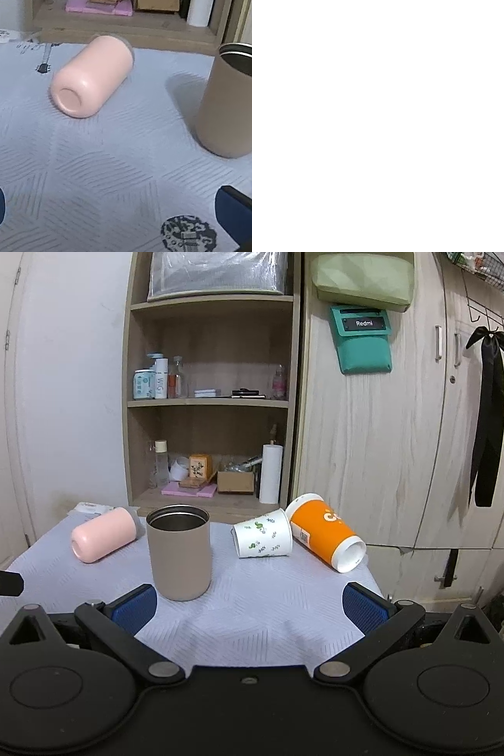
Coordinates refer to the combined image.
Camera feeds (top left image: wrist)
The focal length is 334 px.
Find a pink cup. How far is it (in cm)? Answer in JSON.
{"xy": [91, 77], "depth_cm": 34.4}
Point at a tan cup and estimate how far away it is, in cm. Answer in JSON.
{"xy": [240, 99], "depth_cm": 28.9}
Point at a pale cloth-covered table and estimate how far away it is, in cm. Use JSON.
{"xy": [58, 175], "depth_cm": 29.8}
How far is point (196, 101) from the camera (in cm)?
41.4
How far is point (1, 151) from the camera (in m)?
0.315
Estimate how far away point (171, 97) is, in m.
0.418
